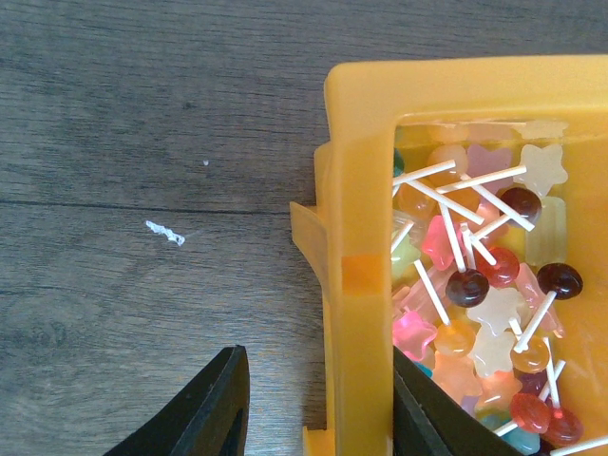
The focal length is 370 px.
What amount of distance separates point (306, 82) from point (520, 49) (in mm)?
83

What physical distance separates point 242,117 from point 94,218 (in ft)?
0.21

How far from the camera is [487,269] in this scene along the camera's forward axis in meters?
0.14

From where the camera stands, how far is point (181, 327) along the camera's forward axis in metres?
0.14

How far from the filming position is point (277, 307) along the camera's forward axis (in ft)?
0.47

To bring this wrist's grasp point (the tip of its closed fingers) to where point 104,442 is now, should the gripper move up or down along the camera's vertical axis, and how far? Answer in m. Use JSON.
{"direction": "down", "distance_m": 0.046}

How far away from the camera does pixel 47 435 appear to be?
138 mm

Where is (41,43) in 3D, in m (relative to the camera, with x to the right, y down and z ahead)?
(-0.087, -0.062, 0.120)

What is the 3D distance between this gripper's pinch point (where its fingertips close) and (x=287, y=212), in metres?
0.06

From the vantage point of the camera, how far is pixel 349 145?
69 millimetres

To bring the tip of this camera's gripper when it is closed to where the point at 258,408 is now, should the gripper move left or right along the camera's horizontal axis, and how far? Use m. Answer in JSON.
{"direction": "left", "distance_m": 0.020}

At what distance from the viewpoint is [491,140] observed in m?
0.14

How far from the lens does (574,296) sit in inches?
5.61

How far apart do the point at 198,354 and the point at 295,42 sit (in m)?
0.12

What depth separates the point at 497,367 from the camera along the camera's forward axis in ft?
0.48

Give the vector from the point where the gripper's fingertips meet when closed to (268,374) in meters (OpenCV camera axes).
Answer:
(-0.016, 0.022, 0.051)

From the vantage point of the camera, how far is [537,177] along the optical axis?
14.1 cm

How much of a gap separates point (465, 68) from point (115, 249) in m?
0.12

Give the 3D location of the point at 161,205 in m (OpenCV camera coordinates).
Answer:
(-0.052, -0.009, 0.132)

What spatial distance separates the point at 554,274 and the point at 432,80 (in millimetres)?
110

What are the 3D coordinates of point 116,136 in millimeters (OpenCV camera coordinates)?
(-66, -33, 127)

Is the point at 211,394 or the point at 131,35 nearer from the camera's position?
the point at 211,394

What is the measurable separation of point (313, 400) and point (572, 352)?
0.10 m

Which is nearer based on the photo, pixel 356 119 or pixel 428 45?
pixel 356 119

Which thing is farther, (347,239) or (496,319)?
(496,319)
